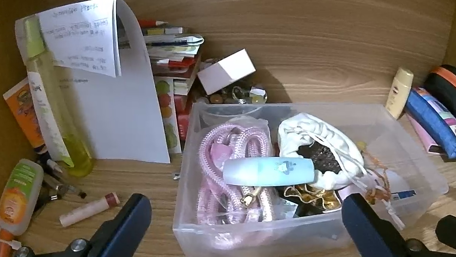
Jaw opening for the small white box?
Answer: ~3.4 cm.
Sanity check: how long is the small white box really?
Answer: ~7.3 cm.
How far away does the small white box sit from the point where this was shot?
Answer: ~29.8 cm.
